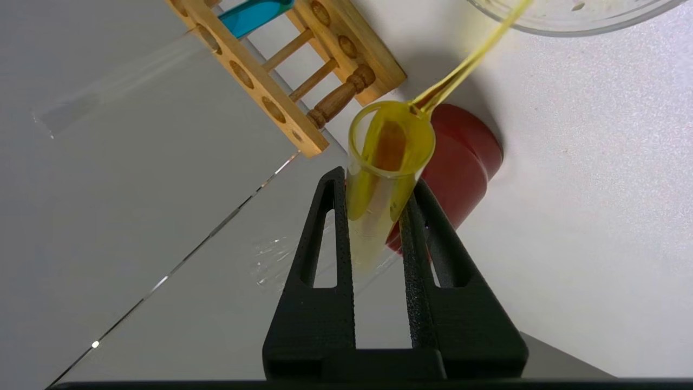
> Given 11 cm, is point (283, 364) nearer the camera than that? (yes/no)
Yes
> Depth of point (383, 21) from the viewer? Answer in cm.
It's 22.6 cm away.
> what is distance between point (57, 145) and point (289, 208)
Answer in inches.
I get 10.0 in.
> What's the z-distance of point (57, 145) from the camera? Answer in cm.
Around 36.1 cm.
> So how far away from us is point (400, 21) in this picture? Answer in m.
Point (400, 21) sits about 0.215 m away.
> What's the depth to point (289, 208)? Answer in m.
I'd estimate 0.443 m.
